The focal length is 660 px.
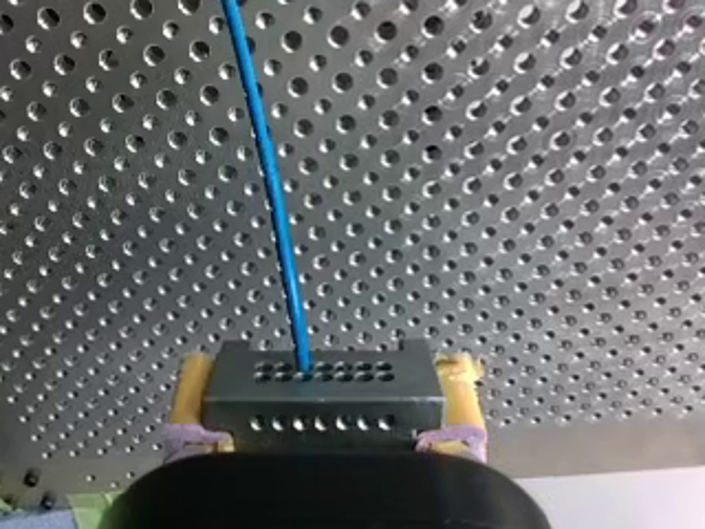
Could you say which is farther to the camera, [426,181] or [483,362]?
[483,362]

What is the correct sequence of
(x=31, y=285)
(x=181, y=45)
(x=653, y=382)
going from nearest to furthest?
(x=181, y=45) < (x=31, y=285) < (x=653, y=382)

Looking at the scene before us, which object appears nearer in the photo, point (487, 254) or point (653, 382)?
point (487, 254)

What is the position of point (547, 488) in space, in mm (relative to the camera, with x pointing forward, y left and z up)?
(518, -150, -173)

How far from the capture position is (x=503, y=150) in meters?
0.328

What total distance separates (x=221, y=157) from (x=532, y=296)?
19.6 cm

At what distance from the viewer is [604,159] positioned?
336 mm

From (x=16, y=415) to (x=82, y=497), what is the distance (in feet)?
0.316

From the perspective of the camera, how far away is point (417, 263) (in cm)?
36.6

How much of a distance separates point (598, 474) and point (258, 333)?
0.293m

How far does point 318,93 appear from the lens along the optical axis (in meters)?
0.302

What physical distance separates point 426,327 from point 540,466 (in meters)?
0.185

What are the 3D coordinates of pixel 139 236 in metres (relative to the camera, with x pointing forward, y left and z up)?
(0.345, 0.112, 0.015)

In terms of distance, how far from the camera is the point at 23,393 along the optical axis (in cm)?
41.1

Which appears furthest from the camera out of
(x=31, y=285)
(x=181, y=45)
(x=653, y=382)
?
(x=653, y=382)

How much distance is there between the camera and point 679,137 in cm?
33.2

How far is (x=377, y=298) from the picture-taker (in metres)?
0.382

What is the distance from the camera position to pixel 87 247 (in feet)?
1.142

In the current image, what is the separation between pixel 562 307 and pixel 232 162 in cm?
21.2

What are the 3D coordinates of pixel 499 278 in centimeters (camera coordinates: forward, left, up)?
(37.7, -8.2, -0.8)

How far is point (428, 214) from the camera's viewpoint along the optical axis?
347 millimetres

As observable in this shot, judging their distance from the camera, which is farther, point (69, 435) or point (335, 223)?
point (69, 435)

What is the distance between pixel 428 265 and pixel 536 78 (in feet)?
0.364
